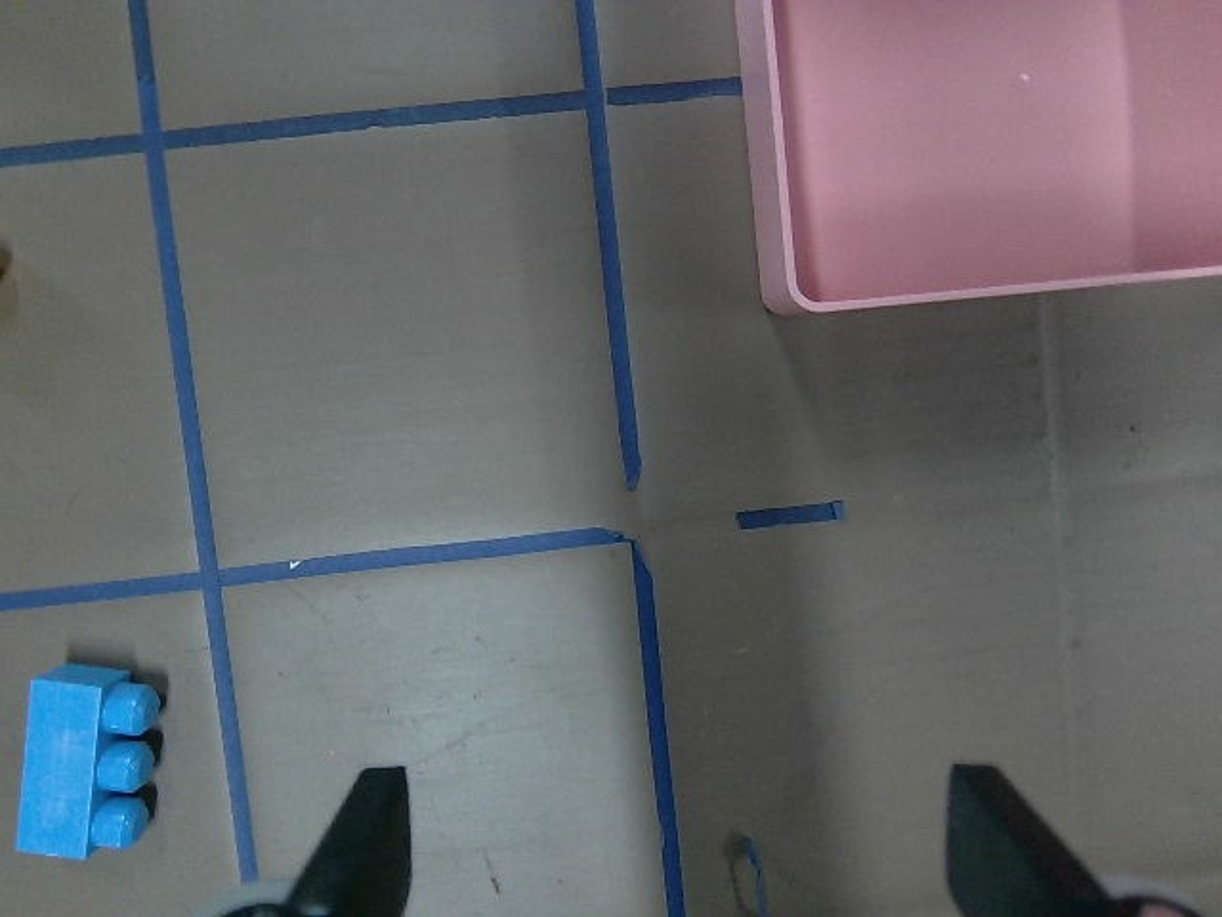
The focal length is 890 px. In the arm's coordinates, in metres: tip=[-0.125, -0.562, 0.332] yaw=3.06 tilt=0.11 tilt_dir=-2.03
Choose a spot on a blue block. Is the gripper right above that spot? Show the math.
Blue block: at (86, 788)
Going straight down, the gripper lands at: (620, 555)
Error right in the picture ≈ -0.288 m
Error up in the picture ≈ -0.115 m
Picture right, in the arm's axes = (cos(yaw), sin(yaw)) = (cos(3.06), sin(3.06)) = (-0.997, 0.082)
Picture up, in the arm's axes = (-sin(yaw), cos(yaw)) = (-0.082, -0.997)
Move = error right × picture right + error up × picture up = -0.288 × (-0.997, 0.082) + (-0.115) × (-0.082, -0.997) = (0.297, 0.091) m
Goal = tip + move = (-0.125, -0.562) + (0.297, 0.091) = (0.172, -0.471) m
Distance to move = √(0.297² + 0.091²) = 0.311 m
Lined up (within 0.02 m)? 0.311 ≥ 0.02, so no
